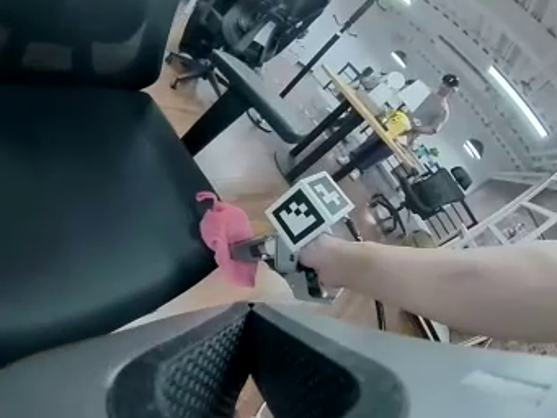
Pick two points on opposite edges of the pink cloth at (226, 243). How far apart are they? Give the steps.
True size ~ 13.7 cm
Opposite edges: (222, 200), (231, 281)
Apparent size = sqrt((231 - 222)**2 + (281 - 200)**2) = 81 px
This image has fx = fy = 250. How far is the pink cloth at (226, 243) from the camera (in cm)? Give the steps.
Depth = focal length * true size / apparent size = 250 * 13.7 / 81 = 42.3 cm
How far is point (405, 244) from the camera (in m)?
2.635
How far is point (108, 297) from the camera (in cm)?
27.2
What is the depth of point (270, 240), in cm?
33.2
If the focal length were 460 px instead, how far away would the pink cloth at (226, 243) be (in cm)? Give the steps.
Depth = focal length * true size / apparent size = 460 * 13.7 / 81 = 77.8 cm
